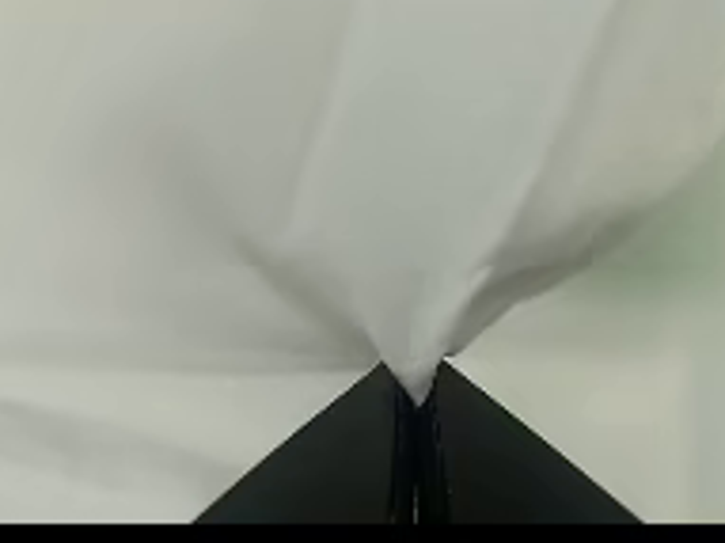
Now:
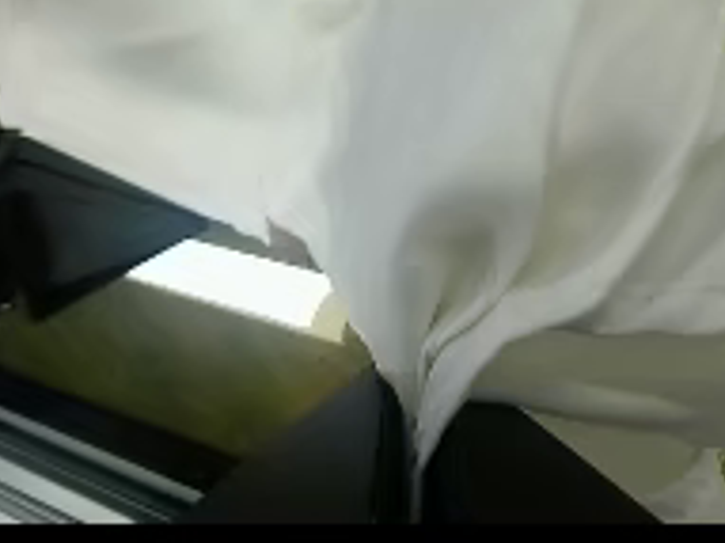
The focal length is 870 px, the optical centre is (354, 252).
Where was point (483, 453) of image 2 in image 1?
on the gripper
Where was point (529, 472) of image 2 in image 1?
on the gripper
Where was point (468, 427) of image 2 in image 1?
on the gripper
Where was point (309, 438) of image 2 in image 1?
on the gripper
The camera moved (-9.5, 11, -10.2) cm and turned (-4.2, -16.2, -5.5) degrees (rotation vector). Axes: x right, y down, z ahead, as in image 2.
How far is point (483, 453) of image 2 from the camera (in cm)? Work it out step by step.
Same point in image 1: it moves with the camera, so can't triangulate
Depth ~ 12.1 cm
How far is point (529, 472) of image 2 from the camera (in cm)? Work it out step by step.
Same point in image 1: it moves with the camera, so can't triangulate
Depth ~ 11.3 cm
